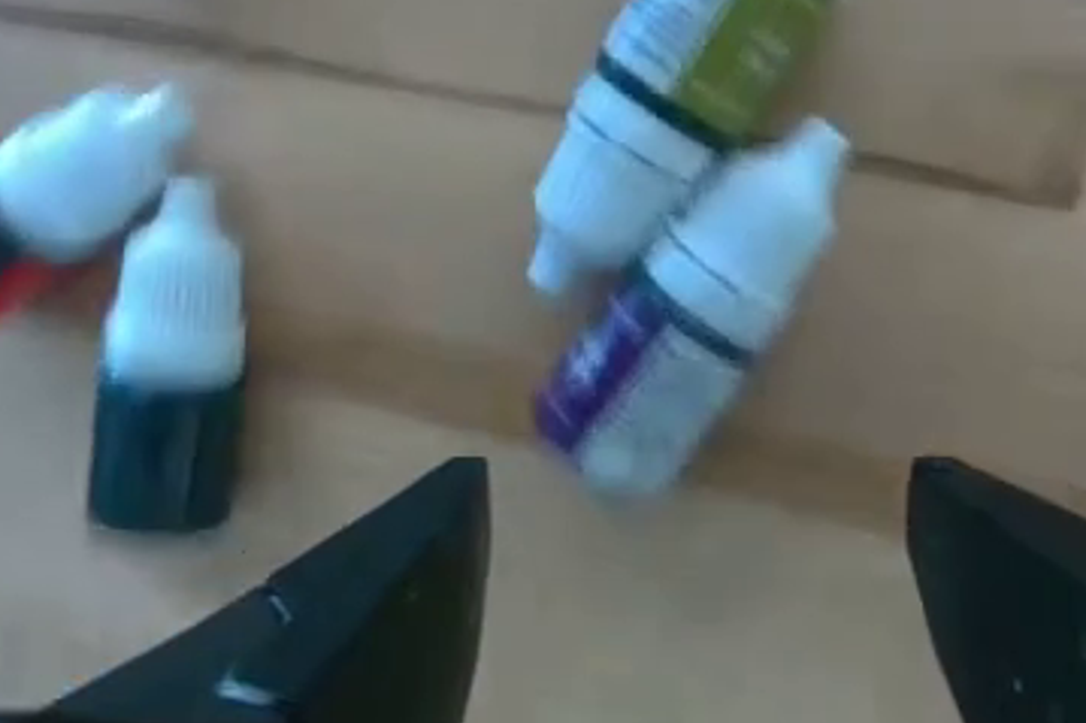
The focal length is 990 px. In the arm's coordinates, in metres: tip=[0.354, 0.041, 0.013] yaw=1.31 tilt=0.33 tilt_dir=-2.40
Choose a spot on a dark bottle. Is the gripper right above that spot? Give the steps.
Dark bottle: pixel (167, 373)
Where the gripper would land: (755, 459)
Offset right in the picture ~ -0.075 m
Offset up in the picture ~ 0.011 m
Picture right, in the arm's axes = (cos(yaw), sin(yaw)) = (cos(1.31), sin(1.31)) = (0.258, 0.966)
Picture up, in the arm's axes = (-sin(yaw), cos(yaw)) = (-0.966, 0.258)
Move = offset right * picture right + offset up * picture up = -0.075 * (0.258, 0.966) + 0.011 * (-0.966, 0.258) = (-0.030, -0.070) m
New position = tip + move = (0.354, 0.041) + (-0.030, -0.070) = (0.324, -0.029) m
Length of the move = sqrt((-0.030)**2 + (-0.070)**2) = 0.076 m
Lined up (within 0.02 m)? 0.076 >= 0.02, so no
